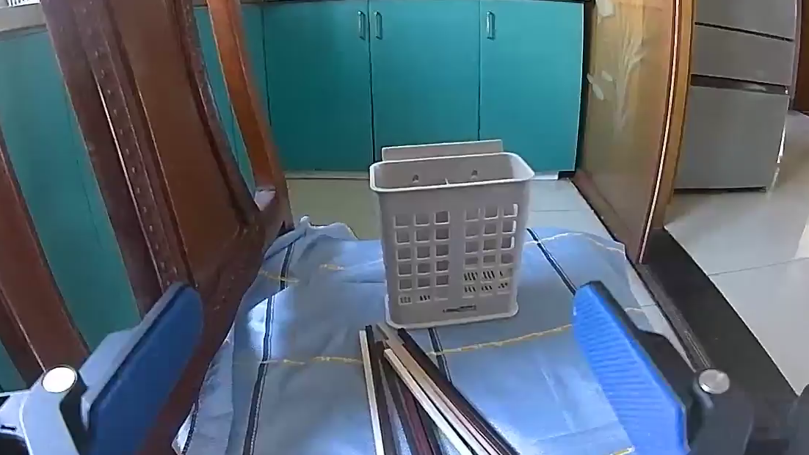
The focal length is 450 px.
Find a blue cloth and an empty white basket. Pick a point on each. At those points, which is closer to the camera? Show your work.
Blue cloth: at (550, 392), depth: about 32.4 cm
Empty white basket: at (451, 235), depth: about 39.1 cm
Depths: 32.4 < 39.1
Closer to the camera: blue cloth
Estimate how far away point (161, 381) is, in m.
0.081
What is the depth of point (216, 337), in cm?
31.9
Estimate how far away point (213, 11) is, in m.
0.457
